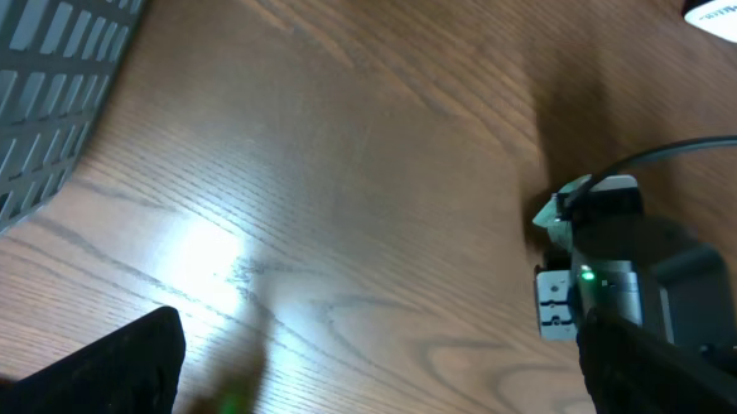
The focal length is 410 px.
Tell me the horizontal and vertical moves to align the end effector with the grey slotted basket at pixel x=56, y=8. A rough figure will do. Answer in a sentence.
The offset is 151 millimeters to the left and 64 millimeters up.
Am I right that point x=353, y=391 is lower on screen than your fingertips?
Yes.
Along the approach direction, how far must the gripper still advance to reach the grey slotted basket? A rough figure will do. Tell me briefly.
That'd be 137 millimeters.
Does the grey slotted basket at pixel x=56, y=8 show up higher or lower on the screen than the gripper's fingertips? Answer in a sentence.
In the photo, the grey slotted basket at pixel x=56, y=8 appears higher than the gripper's fingertips.
